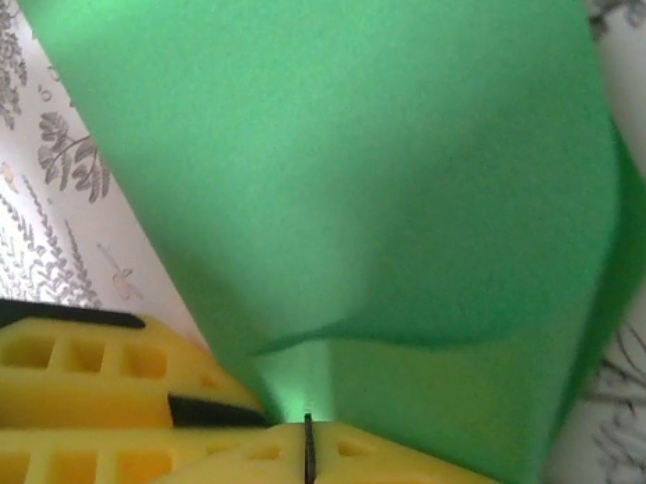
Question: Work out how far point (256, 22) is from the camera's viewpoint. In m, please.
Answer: 0.077

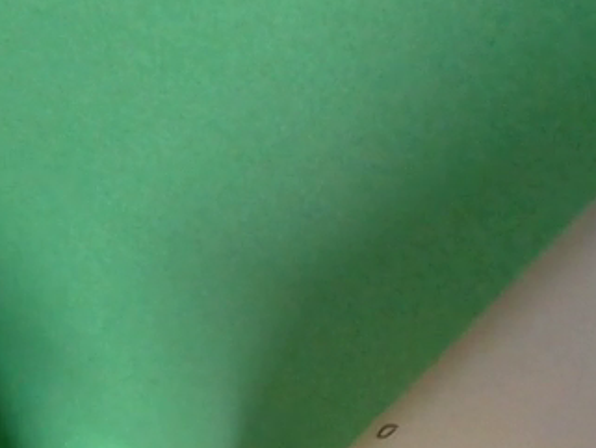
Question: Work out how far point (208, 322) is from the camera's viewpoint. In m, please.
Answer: 0.094

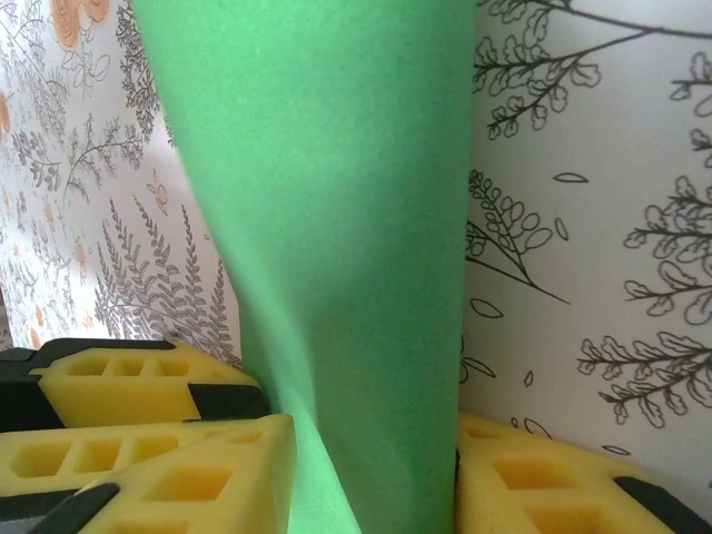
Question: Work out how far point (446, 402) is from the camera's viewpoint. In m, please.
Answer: 0.076

